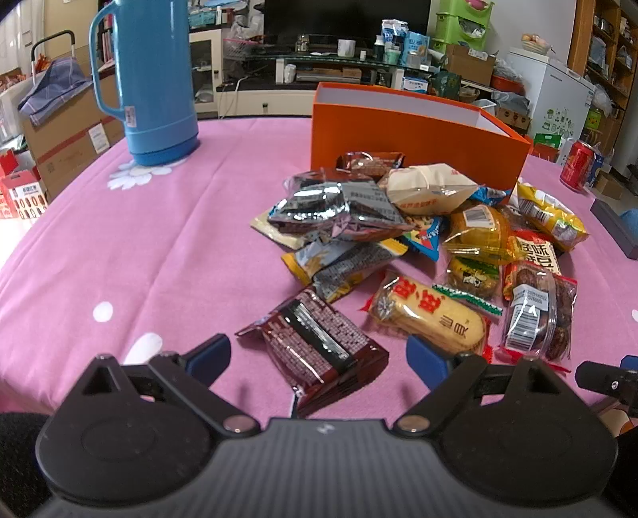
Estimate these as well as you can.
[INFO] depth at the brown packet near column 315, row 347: 17.4 centimeters
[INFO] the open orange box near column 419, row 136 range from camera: 32.5 centimeters
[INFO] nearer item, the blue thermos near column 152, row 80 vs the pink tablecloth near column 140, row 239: the pink tablecloth
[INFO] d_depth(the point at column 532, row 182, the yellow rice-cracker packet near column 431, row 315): 27.7 centimeters
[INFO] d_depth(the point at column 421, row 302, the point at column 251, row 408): 4.1 centimeters
